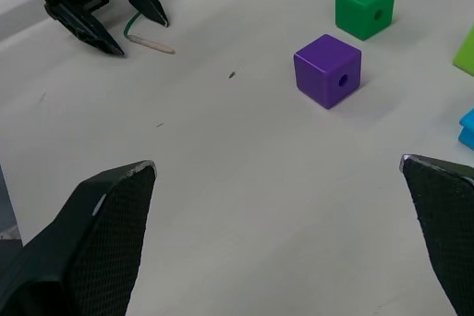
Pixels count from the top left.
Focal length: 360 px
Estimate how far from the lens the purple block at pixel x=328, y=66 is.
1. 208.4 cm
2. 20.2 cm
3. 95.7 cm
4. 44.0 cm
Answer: 2
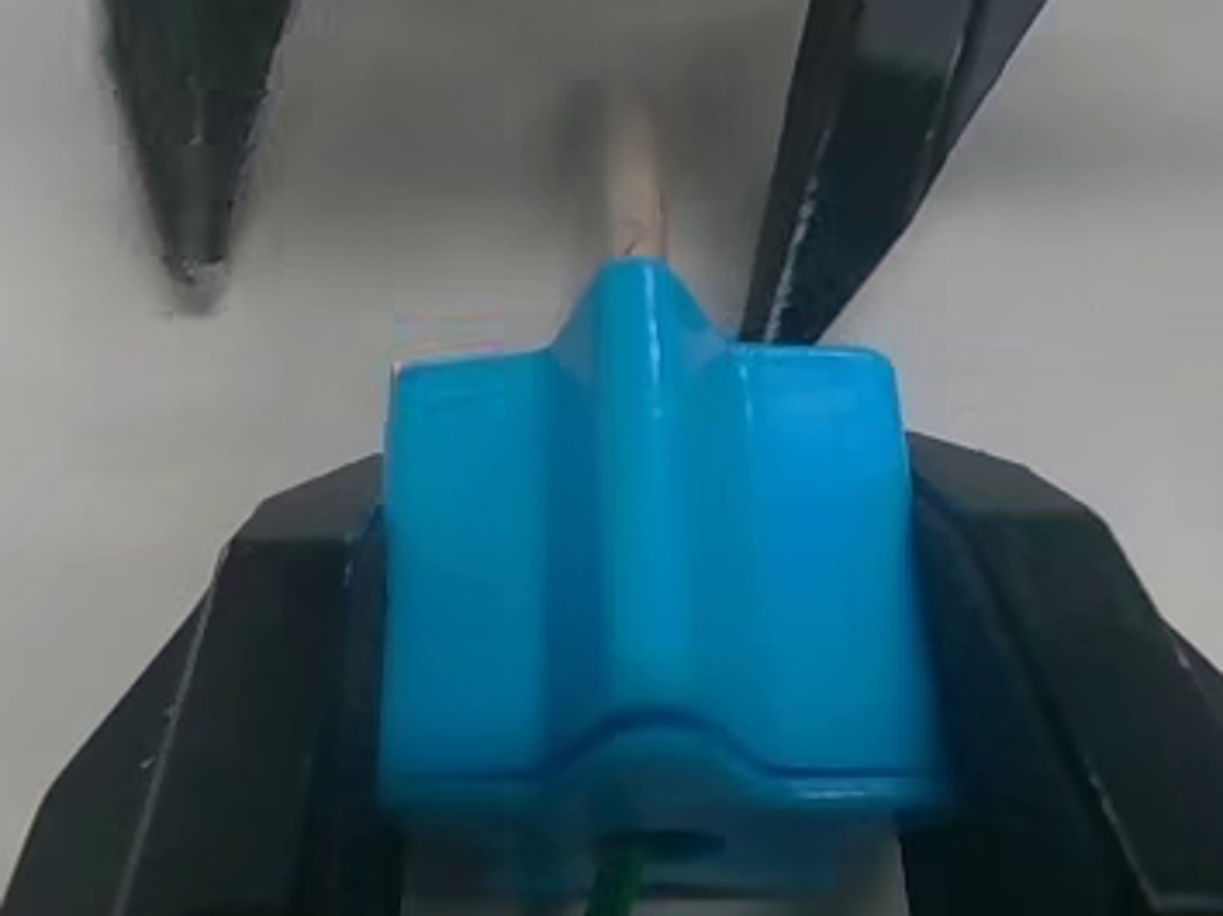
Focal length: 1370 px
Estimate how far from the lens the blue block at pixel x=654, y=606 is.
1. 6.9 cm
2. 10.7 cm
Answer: 1
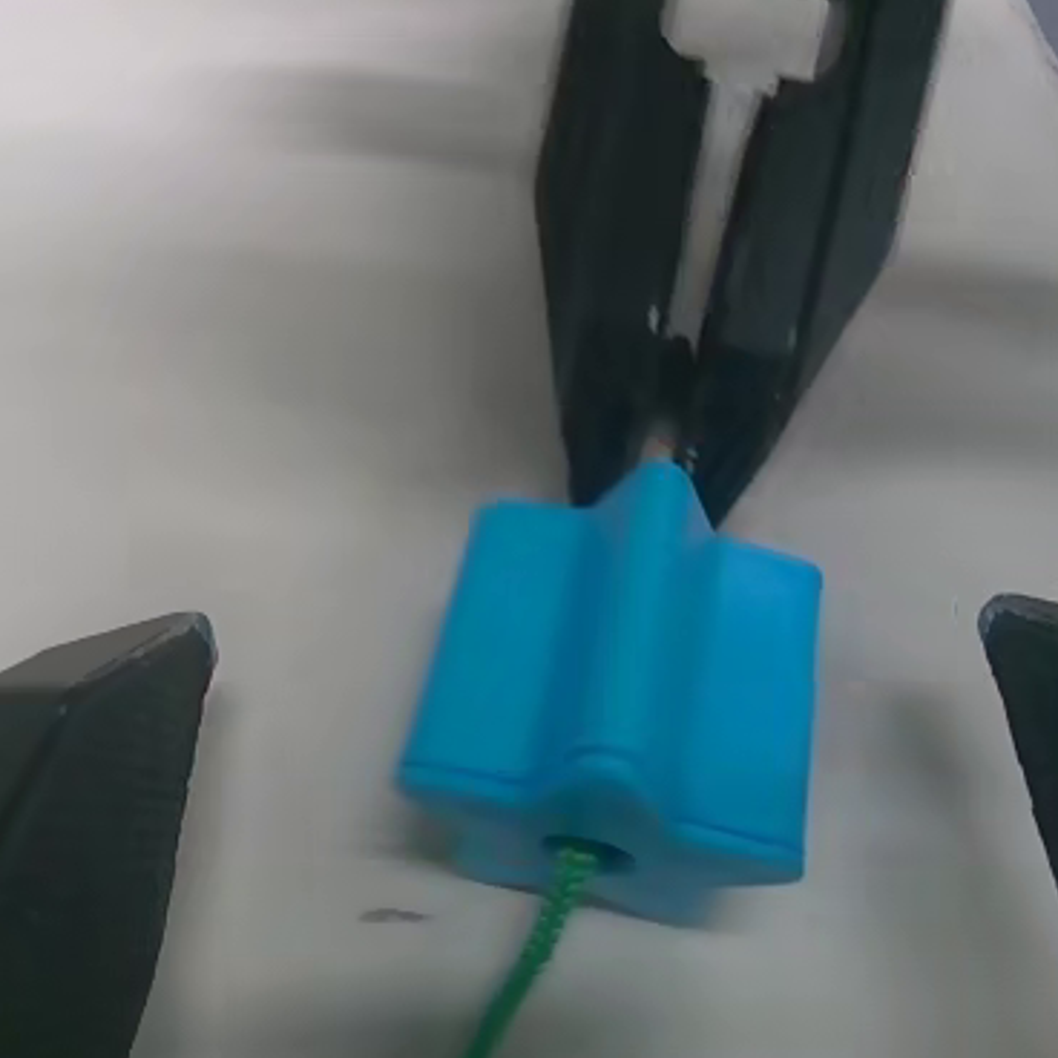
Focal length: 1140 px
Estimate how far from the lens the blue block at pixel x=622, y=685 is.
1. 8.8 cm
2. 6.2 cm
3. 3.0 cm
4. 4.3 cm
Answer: 1
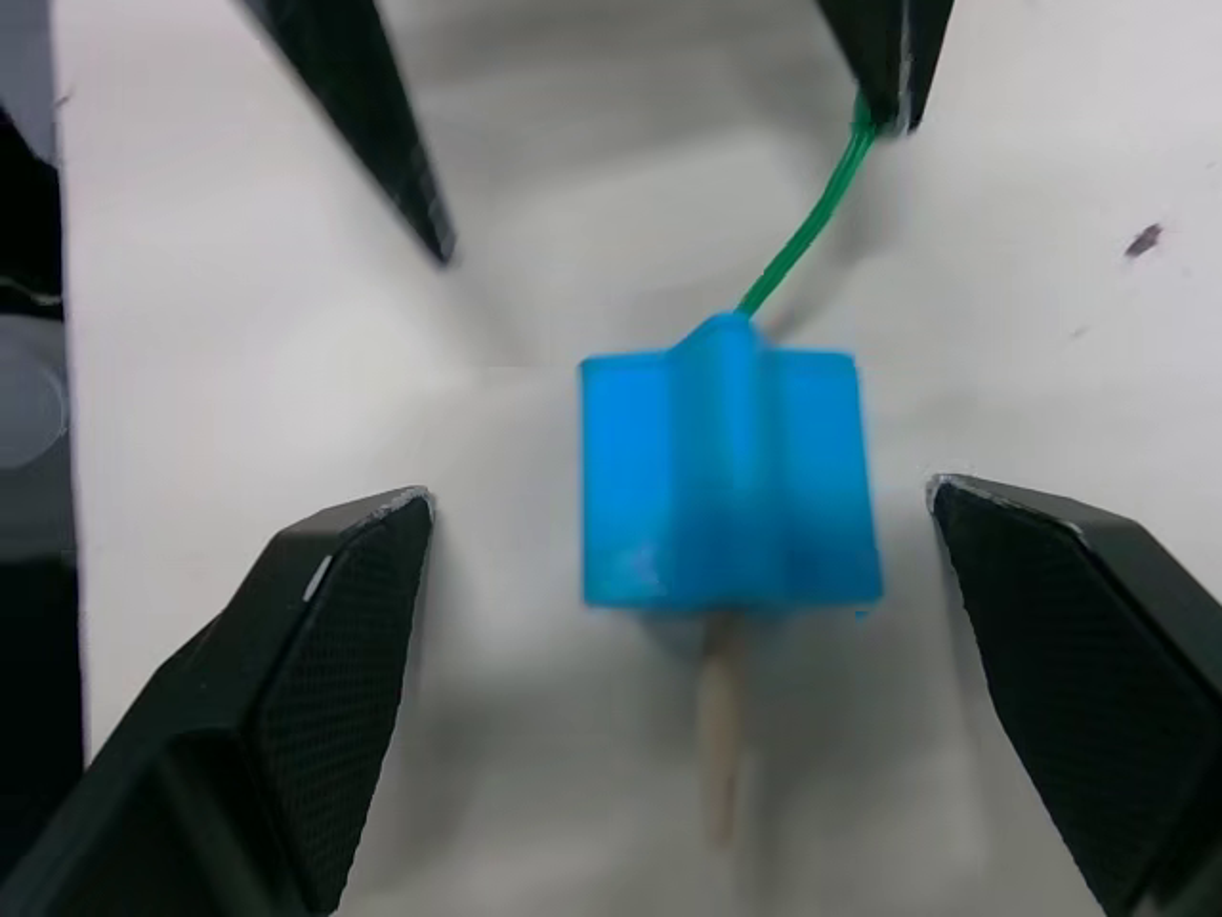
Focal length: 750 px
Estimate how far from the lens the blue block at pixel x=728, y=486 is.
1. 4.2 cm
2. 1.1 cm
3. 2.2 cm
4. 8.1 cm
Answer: 4
